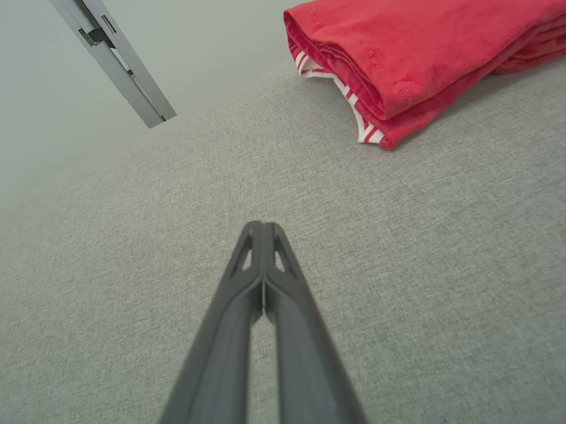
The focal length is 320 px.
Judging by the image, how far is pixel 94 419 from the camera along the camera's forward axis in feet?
0.55

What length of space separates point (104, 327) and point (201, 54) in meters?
0.62

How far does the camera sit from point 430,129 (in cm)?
21.7

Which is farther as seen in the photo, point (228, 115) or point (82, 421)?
point (228, 115)

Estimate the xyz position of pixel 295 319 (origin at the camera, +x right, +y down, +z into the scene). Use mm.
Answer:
(2, 24, 70)

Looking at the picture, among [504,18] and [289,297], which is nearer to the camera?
[289,297]

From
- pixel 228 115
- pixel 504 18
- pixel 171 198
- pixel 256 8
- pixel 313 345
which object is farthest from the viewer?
pixel 256 8

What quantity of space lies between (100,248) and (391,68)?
0.26 meters

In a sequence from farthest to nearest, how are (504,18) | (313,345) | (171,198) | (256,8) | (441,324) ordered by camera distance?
(256,8)
(171,198)
(504,18)
(441,324)
(313,345)

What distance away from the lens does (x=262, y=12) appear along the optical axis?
2.067 ft

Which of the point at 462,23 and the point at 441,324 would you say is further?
the point at 462,23

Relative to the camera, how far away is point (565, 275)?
0.464 feet

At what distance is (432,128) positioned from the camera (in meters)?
0.22

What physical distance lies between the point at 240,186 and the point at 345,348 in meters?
0.14

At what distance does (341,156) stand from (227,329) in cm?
18.3

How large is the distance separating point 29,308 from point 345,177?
0.27 m

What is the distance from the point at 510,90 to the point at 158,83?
0.64m

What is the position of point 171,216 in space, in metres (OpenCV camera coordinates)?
(-0.092, 0.003, 0.250)

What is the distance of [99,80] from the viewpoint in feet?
1.99

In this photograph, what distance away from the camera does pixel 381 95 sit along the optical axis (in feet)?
0.63

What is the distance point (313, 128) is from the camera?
26.1 cm

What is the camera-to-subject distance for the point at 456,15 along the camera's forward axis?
7.97 inches

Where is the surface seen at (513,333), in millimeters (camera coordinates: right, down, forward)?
(93, 49, 136)
